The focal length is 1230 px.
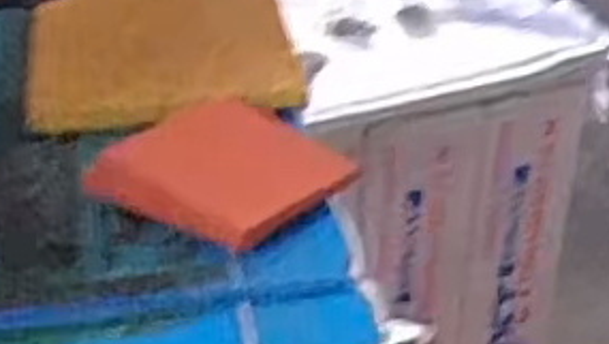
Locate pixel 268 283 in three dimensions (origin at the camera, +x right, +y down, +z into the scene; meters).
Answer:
(-0.015, 0.046, 0.513)

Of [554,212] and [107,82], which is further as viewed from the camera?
[554,212]

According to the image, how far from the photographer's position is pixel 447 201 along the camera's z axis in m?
1.551

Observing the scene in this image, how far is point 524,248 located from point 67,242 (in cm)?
118.4

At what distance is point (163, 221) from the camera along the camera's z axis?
55.1cm

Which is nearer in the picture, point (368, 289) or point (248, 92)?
point (368, 289)

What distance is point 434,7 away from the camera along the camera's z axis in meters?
1.626

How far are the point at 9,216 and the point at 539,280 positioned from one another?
123.3 centimetres

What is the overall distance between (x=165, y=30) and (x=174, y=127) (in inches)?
3.72

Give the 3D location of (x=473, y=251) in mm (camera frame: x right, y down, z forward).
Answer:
(225, 106, 1626)

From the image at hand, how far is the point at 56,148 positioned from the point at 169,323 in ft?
0.471

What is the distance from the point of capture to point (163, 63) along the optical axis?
65.0 centimetres

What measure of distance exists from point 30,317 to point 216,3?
0.831 ft

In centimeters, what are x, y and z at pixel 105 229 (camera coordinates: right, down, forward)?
(-8.6, 2.5, 55.0)

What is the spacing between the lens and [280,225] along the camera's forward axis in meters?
0.540

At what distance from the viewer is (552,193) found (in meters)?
1.612

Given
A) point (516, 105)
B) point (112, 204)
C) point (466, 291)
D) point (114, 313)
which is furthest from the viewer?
point (466, 291)

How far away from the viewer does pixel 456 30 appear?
157.4 centimetres

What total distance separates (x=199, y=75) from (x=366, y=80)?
78.8 cm

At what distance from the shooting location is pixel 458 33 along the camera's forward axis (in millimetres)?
1566

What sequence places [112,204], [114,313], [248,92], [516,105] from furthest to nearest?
[516,105]
[248,92]
[112,204]
[114,313]

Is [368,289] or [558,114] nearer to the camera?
[368,289]

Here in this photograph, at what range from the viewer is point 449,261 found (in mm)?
1620
